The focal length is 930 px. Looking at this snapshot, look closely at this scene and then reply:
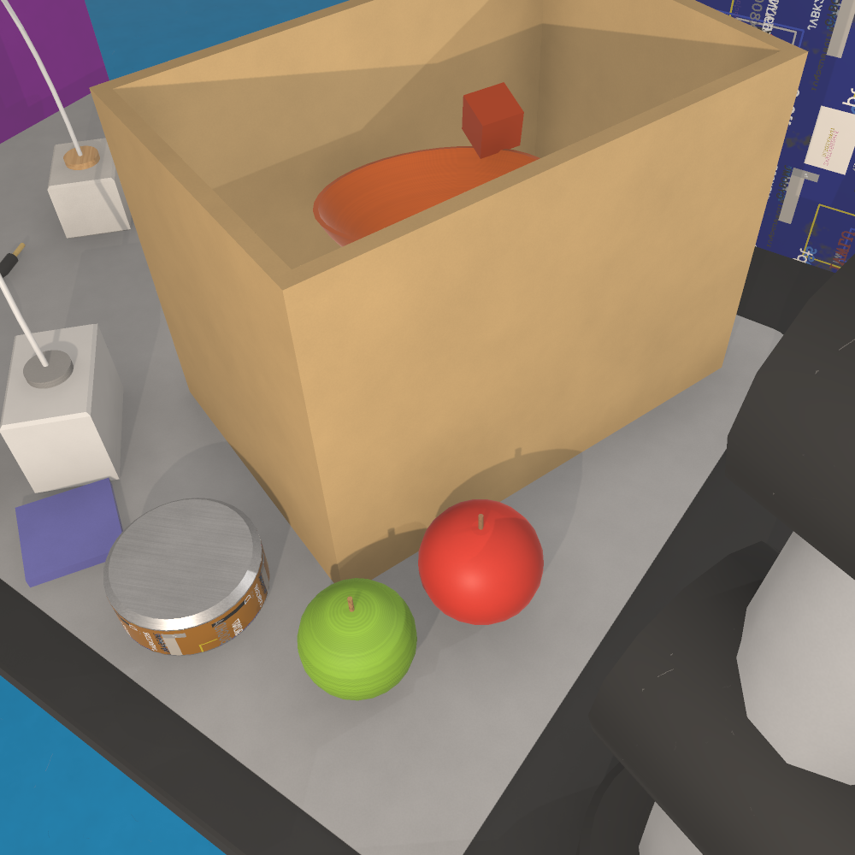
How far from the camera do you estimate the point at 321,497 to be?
455 millimetres

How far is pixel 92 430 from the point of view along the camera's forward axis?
545 mm

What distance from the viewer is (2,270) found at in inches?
28.20

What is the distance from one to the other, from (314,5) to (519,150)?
217.4 centimetres

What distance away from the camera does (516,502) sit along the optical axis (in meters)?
0.557

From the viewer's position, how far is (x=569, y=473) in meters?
0.571

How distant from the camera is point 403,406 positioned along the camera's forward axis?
1.458ft

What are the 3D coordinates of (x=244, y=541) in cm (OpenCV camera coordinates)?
(-9.9, 6.2, 50.3)

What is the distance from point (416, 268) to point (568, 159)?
85mm

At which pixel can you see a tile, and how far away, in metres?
(67, 531), 0.547 metres

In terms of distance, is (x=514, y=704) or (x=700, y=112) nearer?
(x=700, y=112)

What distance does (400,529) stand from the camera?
20.11 inches

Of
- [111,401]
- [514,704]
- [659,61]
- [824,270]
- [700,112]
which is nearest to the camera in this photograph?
[700,112]

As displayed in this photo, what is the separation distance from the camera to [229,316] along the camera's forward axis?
17.44 inches

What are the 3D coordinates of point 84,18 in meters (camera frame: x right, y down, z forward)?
(-0.378, -0.451, 1.023)

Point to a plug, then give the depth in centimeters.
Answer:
[10,261], 72.4 centimeters

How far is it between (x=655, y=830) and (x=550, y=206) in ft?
0.864

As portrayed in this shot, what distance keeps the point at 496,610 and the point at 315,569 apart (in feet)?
0.383

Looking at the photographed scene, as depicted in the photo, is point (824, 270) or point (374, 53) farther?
point (824, 270)
